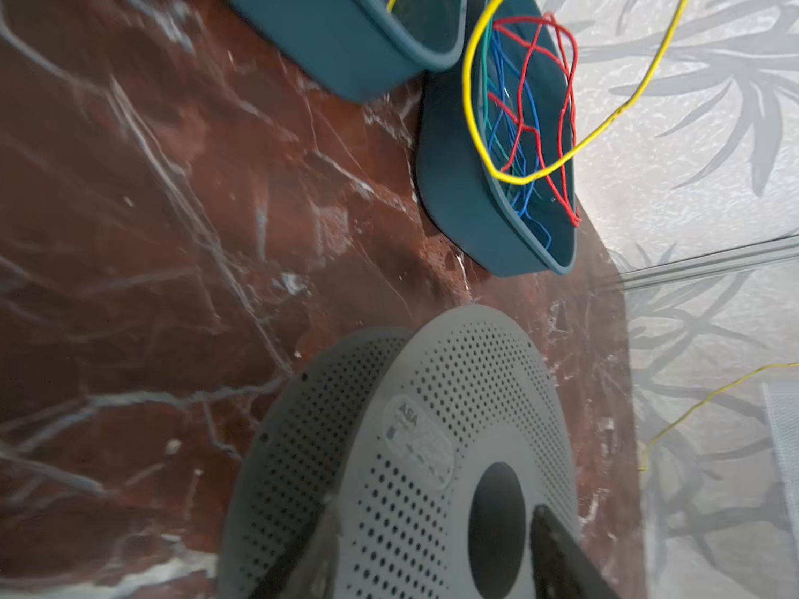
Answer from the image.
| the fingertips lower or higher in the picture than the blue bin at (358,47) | lower |
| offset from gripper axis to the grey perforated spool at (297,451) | 5.9 centimeters to the left, then 3.3 centimeters down |
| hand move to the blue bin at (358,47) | 3.4 centimeters to the left, then 12.0 centimeters up, then 15.0 centimeters forward |
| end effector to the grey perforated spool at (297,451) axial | 5.8 centimeters |
